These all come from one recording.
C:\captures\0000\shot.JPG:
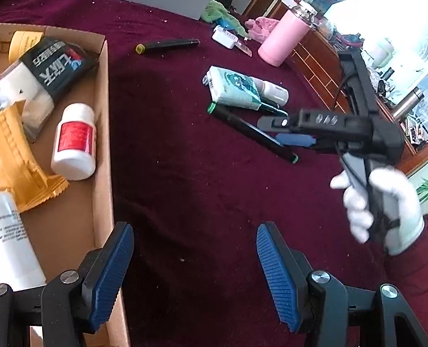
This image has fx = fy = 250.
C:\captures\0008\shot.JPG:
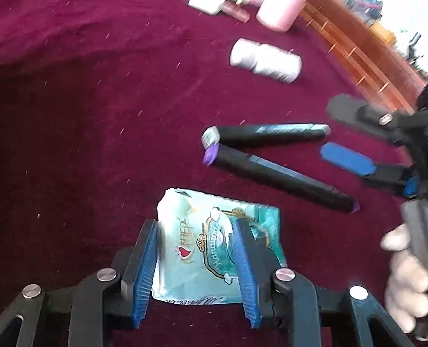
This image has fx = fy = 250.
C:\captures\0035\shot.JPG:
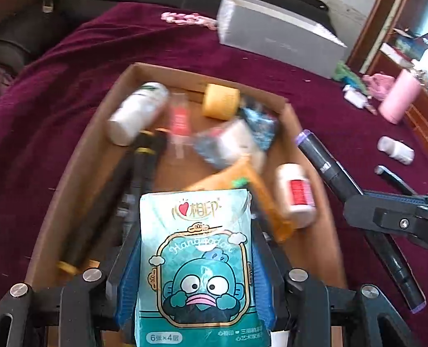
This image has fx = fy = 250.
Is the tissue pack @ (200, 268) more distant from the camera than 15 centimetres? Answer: nope
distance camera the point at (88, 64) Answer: 29 centimetres
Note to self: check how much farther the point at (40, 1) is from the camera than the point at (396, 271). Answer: 84 centimetres
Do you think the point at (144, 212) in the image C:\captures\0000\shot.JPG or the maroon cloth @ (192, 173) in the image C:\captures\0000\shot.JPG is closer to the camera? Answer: the point at (144, 212) in the image C:\captures\0000\shot.JPG
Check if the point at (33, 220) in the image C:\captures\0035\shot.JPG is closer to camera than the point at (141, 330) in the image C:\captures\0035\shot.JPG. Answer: nope
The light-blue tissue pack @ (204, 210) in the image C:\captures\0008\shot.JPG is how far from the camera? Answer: 13 centimetres
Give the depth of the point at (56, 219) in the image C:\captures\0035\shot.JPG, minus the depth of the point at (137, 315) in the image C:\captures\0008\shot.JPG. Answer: 7 centimetres
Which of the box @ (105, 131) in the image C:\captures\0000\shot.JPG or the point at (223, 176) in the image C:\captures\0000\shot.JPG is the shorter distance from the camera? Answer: the box @ (105, 131) in the image C:\captures\0000\shot.JPG
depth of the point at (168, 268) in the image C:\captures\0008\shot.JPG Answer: 11 centimetres
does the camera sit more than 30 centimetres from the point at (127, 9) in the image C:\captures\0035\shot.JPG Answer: yep
